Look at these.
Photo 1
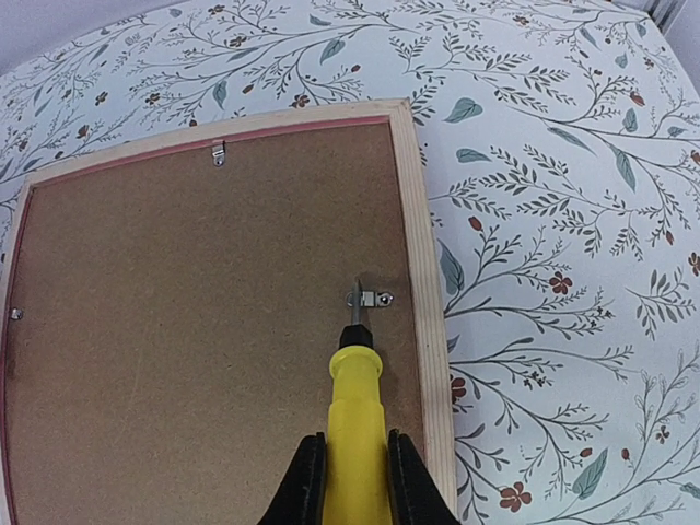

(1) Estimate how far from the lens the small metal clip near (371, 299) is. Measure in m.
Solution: 0.191
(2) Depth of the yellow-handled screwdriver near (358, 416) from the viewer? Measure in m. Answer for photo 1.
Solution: 0.098
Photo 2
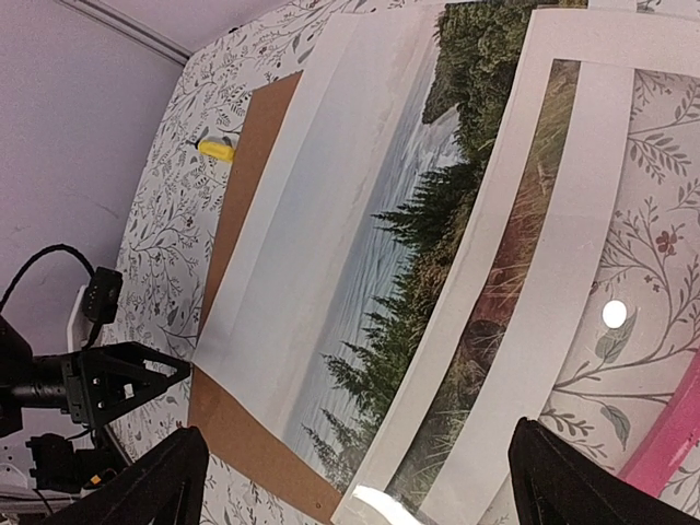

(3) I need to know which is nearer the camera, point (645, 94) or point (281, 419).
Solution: point (645, 94)
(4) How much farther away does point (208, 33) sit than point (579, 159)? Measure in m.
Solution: 0.389
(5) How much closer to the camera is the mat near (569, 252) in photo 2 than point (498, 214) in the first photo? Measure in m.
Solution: 0.040
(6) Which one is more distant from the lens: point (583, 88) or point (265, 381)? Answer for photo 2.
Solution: point (265, 381)
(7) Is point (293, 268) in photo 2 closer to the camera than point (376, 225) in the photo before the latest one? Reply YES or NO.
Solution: NO
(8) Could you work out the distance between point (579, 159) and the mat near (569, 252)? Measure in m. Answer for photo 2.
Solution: 0.055
